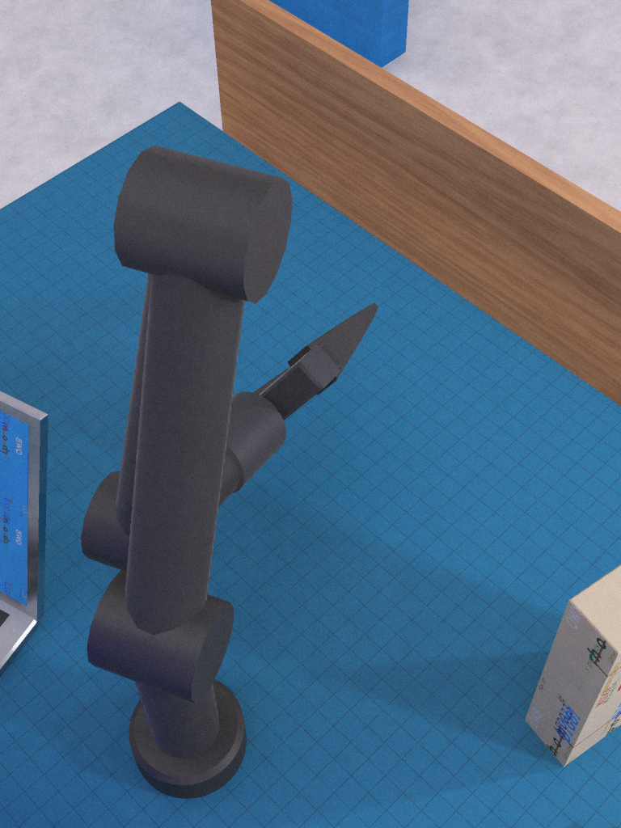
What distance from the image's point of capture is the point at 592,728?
29.14 inches

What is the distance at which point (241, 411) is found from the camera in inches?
30.71

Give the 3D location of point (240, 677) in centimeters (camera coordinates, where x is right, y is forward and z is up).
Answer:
(-5.0, 81.8, -18.8)

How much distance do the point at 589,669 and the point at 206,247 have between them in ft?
1.148

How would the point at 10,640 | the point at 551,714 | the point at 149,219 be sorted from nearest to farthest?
the point at 149,219, the point at 551,714, the point at 10,640

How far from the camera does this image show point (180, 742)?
0.724 metres

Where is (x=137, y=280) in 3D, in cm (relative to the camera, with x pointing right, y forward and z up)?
(-15.8, 104.8, 12.2)

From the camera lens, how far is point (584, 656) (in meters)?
0.669

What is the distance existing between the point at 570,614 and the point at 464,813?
186 millimetres

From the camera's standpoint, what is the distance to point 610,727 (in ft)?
2.542

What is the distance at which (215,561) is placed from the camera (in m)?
0.874

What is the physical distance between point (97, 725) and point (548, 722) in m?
0.309

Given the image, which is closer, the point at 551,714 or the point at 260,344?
the point at 551,714

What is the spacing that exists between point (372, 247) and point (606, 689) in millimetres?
519

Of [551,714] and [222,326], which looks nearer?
[222,326]

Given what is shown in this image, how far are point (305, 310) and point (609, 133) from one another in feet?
5.111

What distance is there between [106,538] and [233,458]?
4.08 inches

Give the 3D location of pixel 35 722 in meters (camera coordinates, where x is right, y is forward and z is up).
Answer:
(-0.192, 0.799, -0.215)

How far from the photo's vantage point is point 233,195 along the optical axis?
499mm

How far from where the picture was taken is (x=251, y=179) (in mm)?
506

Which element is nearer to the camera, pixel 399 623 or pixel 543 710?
pixel 543 710

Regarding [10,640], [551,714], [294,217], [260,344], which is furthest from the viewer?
[294,217]

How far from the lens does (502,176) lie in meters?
0.996
